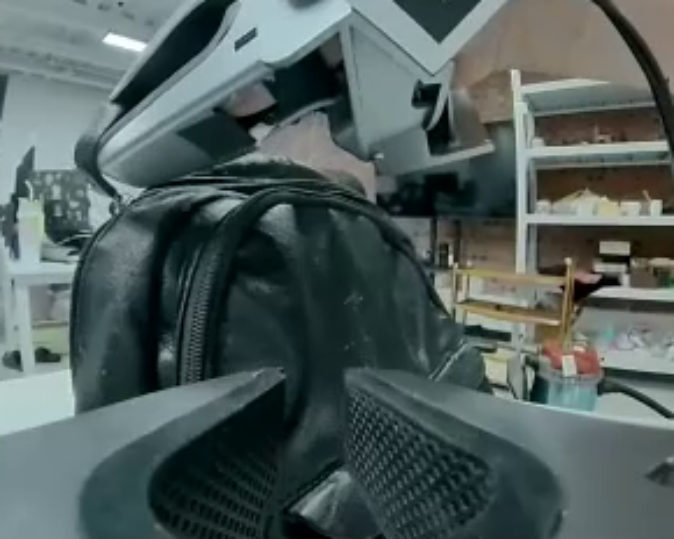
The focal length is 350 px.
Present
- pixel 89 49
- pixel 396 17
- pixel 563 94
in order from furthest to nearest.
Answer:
1. pixel 89 49
2. pixel 563 94
3. pixel 396 17

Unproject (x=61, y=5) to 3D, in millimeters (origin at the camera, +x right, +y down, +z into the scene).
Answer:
(-2401, -2193, 1976)

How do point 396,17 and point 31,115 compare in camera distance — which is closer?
point 396,17

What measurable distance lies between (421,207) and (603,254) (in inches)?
56.00

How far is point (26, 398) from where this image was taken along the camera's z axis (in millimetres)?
371

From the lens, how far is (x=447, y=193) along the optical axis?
276.5 cm

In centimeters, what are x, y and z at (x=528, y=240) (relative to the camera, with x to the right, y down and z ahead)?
(133.3, -16.6, 231.1)

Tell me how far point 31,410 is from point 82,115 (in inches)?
181.04

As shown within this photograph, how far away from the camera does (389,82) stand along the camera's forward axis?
93 millimetres

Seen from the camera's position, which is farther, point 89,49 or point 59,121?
point 59,121

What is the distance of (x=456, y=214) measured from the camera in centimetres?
276.0

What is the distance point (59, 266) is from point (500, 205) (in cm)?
279.7

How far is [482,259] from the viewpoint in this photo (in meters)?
2.786

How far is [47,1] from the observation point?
1.870m

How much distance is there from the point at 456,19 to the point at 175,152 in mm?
103

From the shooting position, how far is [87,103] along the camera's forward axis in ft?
11.217

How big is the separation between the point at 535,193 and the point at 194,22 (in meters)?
2.771

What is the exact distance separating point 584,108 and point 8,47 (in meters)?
5.586

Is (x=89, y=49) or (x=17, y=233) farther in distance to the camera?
(x=89, y=49)

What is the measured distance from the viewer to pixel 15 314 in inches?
73.06

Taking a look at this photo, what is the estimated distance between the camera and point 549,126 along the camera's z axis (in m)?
2.342

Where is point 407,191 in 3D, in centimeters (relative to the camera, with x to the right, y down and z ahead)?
(61.8, -65.9, 296.1)

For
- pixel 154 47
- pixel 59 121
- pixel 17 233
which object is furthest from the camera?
pixel 59 121
